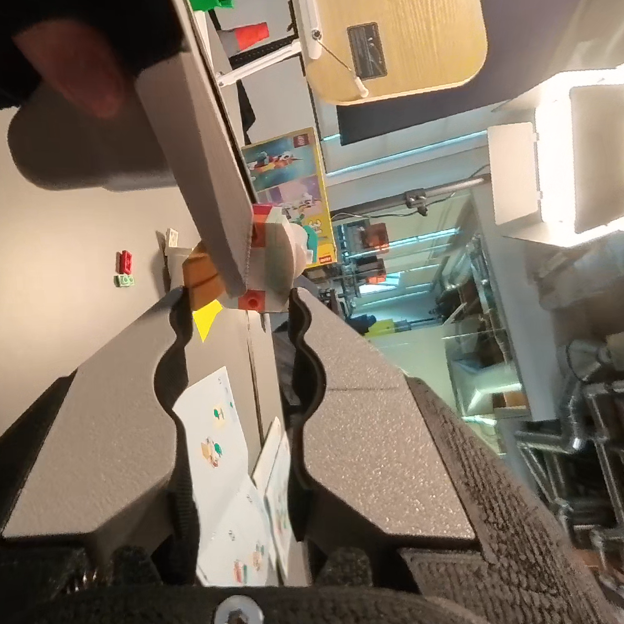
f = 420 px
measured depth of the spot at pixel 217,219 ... 5 in
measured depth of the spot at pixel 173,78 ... 4 in
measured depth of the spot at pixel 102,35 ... 4 in
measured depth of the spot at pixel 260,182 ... 22 in
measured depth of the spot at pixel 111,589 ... 2 in
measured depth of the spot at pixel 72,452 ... 3 in
